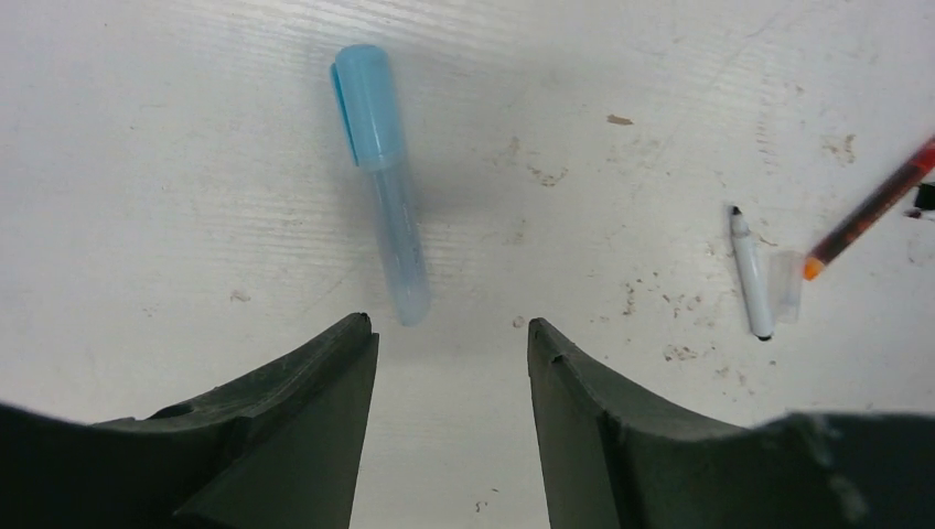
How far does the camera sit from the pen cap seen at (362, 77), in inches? around 7 in
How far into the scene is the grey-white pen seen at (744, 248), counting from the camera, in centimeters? around 25 cm
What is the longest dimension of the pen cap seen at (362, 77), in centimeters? around 5 cm
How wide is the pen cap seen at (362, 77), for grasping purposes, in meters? around 0.02 m
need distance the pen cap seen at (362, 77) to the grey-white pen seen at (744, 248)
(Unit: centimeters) around 21 cm
